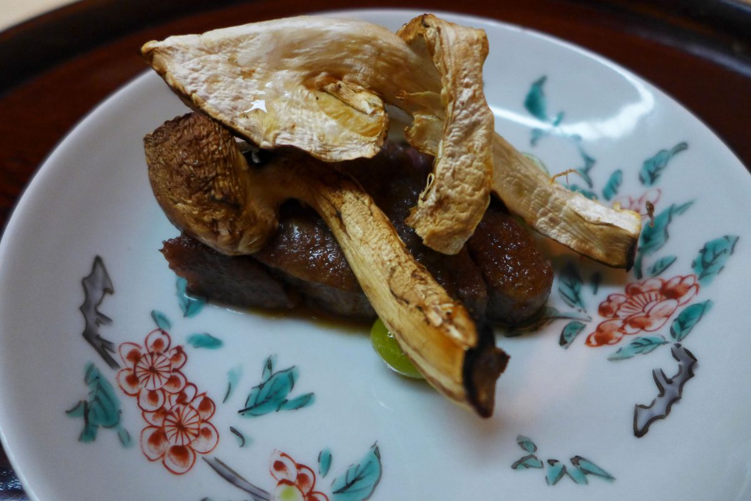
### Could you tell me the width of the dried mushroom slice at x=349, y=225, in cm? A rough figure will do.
3 centimetres

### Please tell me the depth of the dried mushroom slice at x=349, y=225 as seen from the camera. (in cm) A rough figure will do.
16 centimetres

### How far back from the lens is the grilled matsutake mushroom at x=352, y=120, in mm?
158 millimetres

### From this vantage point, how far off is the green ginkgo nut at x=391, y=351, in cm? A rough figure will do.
17 centimetres

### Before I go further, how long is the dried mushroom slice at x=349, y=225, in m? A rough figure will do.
0.09 metres

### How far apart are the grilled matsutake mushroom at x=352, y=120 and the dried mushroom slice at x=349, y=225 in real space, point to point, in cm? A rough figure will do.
2 centimetres

